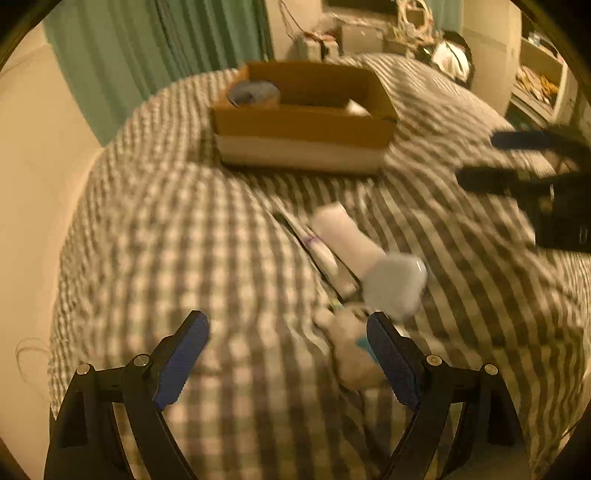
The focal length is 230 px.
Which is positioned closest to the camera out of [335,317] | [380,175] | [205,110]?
[335,317]

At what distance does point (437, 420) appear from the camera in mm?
40

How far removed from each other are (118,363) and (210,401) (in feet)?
0.208

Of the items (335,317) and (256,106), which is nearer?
(335,317)

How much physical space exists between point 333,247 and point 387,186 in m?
0.111

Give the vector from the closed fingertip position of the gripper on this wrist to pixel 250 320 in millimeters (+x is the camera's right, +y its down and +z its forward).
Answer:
(-21, 6, 1)

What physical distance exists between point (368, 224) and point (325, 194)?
0.245 feet

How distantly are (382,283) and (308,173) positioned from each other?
0.189 m

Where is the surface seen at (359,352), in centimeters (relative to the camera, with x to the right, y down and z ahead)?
(4.4, 5.9, 12.3)

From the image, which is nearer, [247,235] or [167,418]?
[167,418]

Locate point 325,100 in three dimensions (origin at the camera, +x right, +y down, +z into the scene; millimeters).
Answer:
(71, -279, 344)

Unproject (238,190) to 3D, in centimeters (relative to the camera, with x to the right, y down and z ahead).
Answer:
(-5.0, -6.5, 22.6)

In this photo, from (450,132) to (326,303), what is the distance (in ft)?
0.861

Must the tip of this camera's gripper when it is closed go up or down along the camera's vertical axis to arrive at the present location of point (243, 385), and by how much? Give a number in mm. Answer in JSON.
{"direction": "down", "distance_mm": 37}

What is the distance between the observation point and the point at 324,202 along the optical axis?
0.274 m

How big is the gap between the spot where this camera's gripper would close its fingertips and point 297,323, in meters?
0.023

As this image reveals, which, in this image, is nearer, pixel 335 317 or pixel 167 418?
pixel 167 418

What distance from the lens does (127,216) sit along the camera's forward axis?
0.169m

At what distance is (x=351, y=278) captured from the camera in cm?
19.5

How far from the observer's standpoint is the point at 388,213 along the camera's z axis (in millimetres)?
207

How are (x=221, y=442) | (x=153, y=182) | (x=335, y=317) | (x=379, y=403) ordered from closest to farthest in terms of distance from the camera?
(x=221, y=442) → (x=379, y=403) → (x=335, y=317) → (x=153, y=182)

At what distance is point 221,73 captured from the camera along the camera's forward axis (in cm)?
38.0

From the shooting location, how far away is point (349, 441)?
0.303 ft

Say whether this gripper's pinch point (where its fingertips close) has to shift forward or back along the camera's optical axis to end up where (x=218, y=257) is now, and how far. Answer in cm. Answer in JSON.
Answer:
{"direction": "forward", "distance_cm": 2.7}

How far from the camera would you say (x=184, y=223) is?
0.164 m

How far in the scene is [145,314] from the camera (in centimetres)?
11.9

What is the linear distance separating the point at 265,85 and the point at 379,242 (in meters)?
0.214
